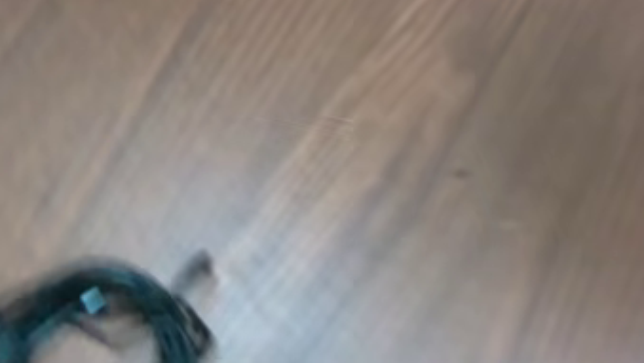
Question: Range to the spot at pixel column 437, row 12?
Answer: Somewhere near 18.1 inches.

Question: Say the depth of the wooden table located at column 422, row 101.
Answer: 17.1 inches from the camera.

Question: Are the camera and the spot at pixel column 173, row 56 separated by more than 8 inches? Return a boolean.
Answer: true

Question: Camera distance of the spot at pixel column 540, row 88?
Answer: 17.6 inches, roughly.

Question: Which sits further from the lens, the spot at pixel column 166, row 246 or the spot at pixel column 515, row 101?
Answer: The more distant is the spot at pixel column 515, row 101.

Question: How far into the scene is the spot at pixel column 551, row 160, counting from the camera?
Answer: It's about 16.9 inches away.

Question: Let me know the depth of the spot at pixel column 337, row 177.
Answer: It's about 16.1 inches away.

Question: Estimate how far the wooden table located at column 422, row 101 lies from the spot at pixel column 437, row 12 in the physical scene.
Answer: Around 2.8 inches, point to point.

